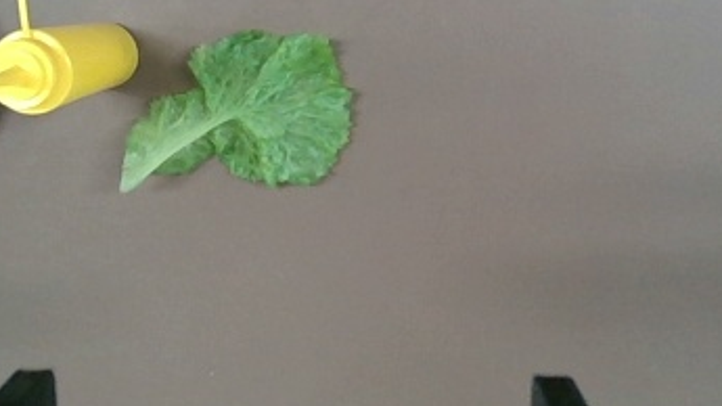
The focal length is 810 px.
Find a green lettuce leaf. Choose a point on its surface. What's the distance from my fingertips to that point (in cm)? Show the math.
Where the fingertips would meet: pixel (301, 394), depth: about 16.4 cm
Green lettuce leaf: pixel (268, 111), depth: about 57.0 cm
Forward = object depth - fingertip depth = 57.0 - 16.4 = 40.6 cm
Right of the fingertips: about -4.9 cm
Down from the fingertips: about -5.1 cm
Distance = sqrt(forward^2 + right^2 + down^2) = sqrt(40.6^2 + (-4.9)^2 + (-5.1)^2) = 41.2 cm
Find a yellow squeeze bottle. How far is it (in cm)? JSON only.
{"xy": [40, 70], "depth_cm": 43.6}
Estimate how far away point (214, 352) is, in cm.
61.1
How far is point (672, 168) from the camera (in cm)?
59.0
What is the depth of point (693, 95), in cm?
58.3
